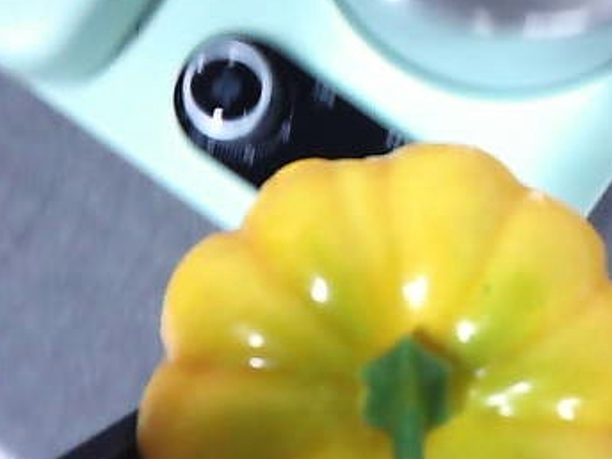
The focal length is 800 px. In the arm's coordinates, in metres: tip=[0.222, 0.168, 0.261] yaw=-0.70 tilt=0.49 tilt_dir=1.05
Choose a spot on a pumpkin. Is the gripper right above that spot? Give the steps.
Pumpkin: pixel (402, 406)
Going straight down, the gripper lands at: (401, 433)
Offset right in the picture ≈ 0.002 m
Offset up in the picture ≈ 0.007 m
Picture right, in the arm's axes = (cos(yaw), sin(yaw)) = (cos(-0.70), sin(-0.70)) = (0.765, -0.644)
Picture up, in the arm's axes = (-sin(yaw), cos(yaw)) = (0.644, 0.765)
Move = offset right × picture right + offset up × picture up = 0.002 × (0.765, -0.644) + 0.007 × (0.644, 0.765) = (0.006, 0.004) m
Goal = tip + move = (0.222, 0.168) + (0.006, 0.004) = (0.228, 0.172) m
Length of the move = √(0.006² + 0.004²) = 0.007 m
Lined up (within 0.02 m)? 0.007 < 0.02, so yes
